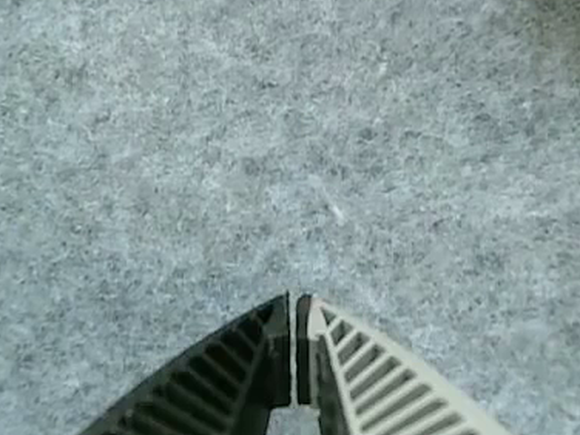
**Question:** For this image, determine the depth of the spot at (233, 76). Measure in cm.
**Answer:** Close to 14.8 centimeters.

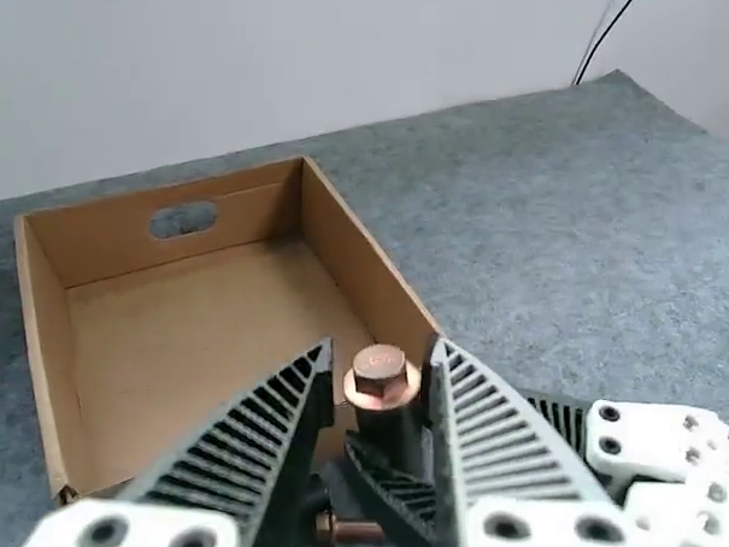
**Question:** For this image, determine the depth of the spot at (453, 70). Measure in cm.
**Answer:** Close to 57.4 centimeters.

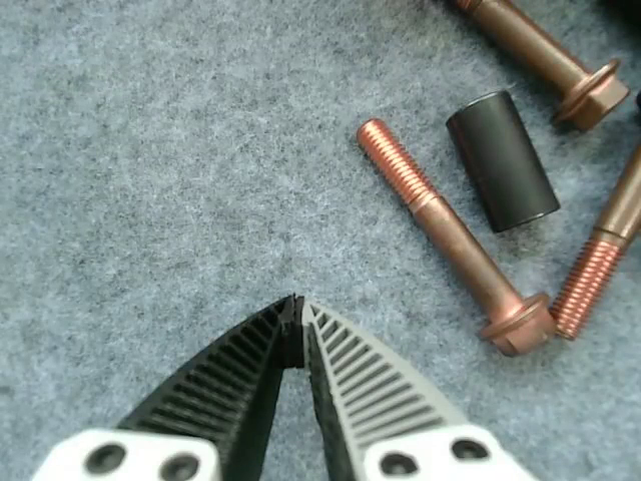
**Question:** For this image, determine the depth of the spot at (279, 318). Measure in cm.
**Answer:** Close to 11.8 centimeters.

